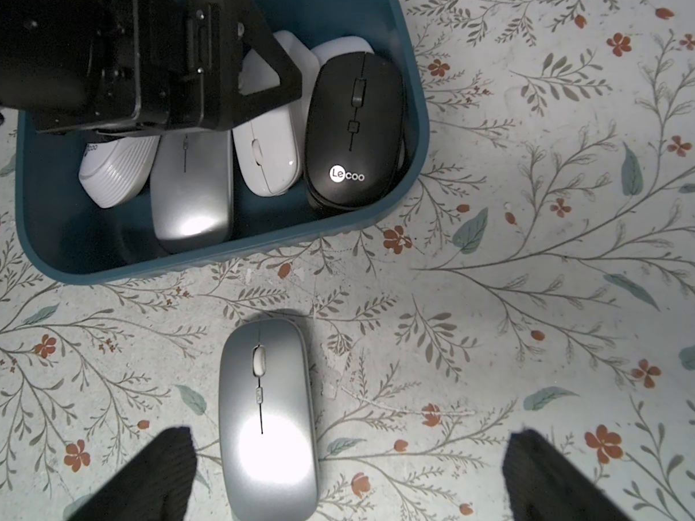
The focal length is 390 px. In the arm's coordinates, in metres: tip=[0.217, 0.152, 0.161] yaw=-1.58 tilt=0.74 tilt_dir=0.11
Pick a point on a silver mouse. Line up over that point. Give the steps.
Silver mouse: pixel (267, 422)
Where the gripper would land: (383, 385)
Gap right in the picture ≈ -0.065 m
Gap up in the picture ≈ -0.018 m
Picture right, in the arm's axes = (cos(yaw), sin(yaw)) = (cos(-1.58), sin(-1.58)) = (-0.009, -1.000)
Picture up, in the arm's axes = (-sin(yaw), cos(yaw)) = (1.000, -0.009)
Move = gap right × picture right + gap up × picture up = -0.065 × (-0.009, -1.000) + (-0.018) × (1.000, -0.009) = (-0.017, 0.065) m
Target = tip + move = (0.217, 0.152) + (-0.017, 0.065) = (0.200, 0.217) m
Length of the move = √((-0.017)² + 0.065²) = 0.067 m
Lined up before the move (within 0.02 m)? 0.067 ≥ 0.02, so no
